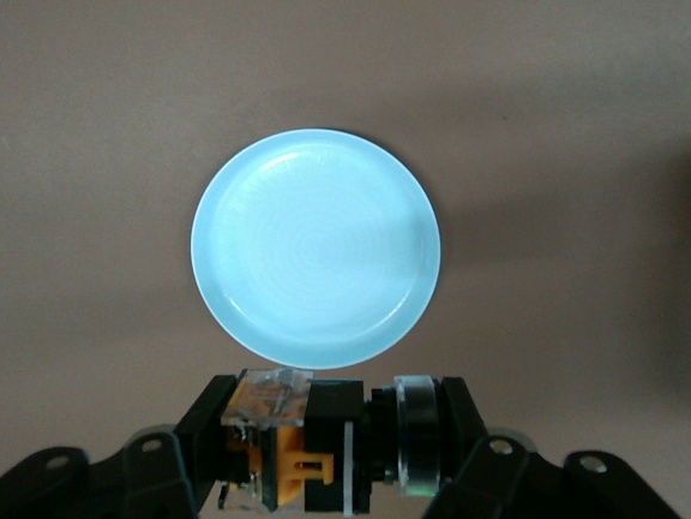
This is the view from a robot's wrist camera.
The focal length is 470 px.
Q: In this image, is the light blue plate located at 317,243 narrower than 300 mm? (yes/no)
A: yes
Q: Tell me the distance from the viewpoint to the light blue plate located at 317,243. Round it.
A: approximately 0.36 m
